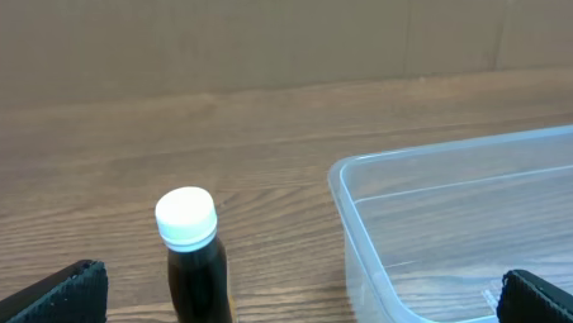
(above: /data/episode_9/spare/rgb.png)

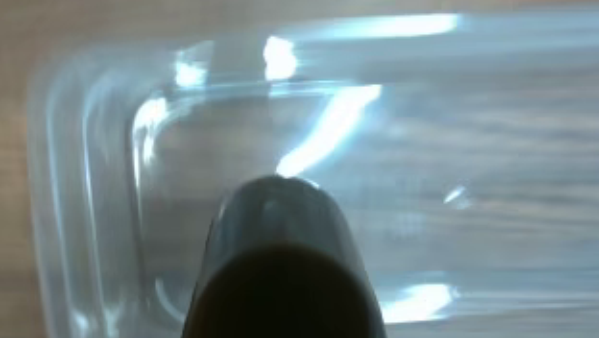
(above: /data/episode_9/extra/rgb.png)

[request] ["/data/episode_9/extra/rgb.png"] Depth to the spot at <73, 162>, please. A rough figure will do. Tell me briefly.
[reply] The distance between the lens and the spot at <73, 162> is 11 inches.
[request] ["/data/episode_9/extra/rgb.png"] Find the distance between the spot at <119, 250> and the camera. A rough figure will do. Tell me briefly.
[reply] In camera coordinates, the spot at <119, 250> has a depth of 11 inches.
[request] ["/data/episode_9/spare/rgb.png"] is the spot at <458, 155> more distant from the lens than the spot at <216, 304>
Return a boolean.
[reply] True
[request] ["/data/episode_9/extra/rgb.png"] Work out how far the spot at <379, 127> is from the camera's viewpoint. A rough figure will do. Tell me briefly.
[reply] The camera is separated from the spot at <379, 127> by 11 inches.
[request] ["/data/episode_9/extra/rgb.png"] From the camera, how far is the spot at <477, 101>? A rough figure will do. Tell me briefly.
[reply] The depth of the spot at <477, 101> is 11 inches.
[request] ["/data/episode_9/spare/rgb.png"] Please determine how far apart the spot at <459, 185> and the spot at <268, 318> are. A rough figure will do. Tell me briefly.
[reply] Measured in 3D, the distance from the spot at <459, 185> to the spot at <268, 318> is 6 inches.
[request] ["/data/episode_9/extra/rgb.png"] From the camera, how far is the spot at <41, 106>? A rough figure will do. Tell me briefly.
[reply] The camera sees the spot at <41, 106> at a depth of 11 inches.
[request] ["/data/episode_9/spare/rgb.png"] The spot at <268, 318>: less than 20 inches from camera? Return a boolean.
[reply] True
